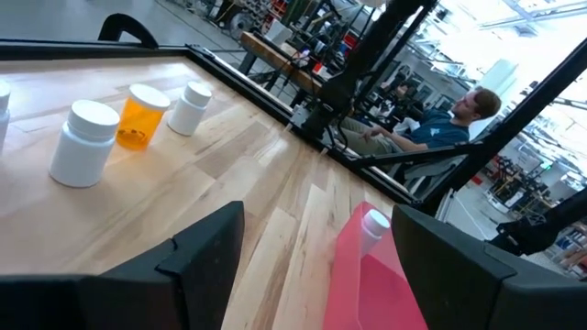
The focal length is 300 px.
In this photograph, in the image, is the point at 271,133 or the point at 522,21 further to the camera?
the point at 522,21

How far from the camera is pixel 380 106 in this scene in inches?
101.50

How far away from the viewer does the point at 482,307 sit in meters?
0.064

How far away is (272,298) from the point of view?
29.4 centimetres

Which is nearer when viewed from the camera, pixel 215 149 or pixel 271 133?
pixel 215 149

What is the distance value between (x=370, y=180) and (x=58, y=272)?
67.5 cm

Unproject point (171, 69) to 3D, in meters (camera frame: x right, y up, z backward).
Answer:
(-0.257, 0.203, -0.611)

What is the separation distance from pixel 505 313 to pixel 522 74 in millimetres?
5483

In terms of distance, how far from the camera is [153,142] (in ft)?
1.261

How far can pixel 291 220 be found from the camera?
0.425m

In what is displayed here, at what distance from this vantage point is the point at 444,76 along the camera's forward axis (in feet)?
14.422

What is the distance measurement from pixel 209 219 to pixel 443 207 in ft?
2.428

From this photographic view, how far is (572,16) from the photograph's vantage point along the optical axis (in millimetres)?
3925

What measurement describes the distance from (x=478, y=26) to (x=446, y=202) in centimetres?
497.7

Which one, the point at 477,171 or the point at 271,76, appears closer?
the point at 477,171

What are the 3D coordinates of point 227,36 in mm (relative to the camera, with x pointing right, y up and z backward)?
(-1055, 2018, -4551)

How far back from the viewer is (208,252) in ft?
0.239
